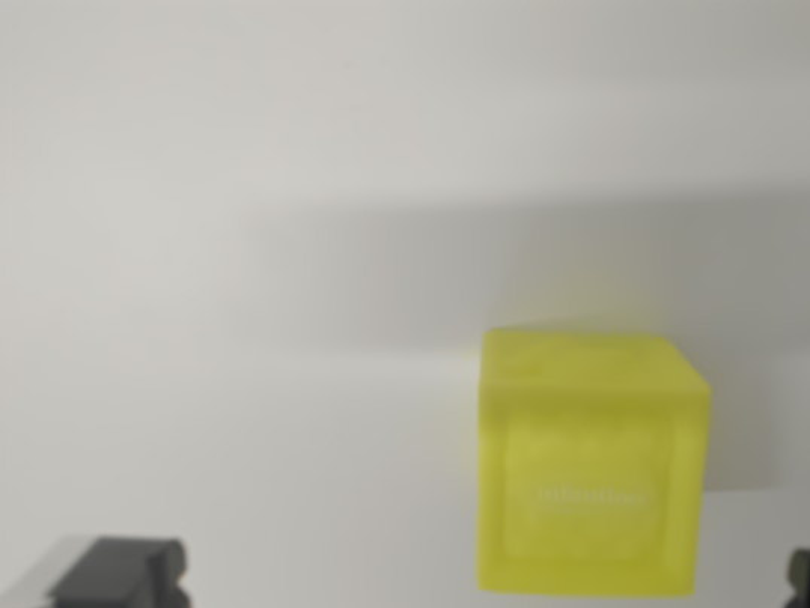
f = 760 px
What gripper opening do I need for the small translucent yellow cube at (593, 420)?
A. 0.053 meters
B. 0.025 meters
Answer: A
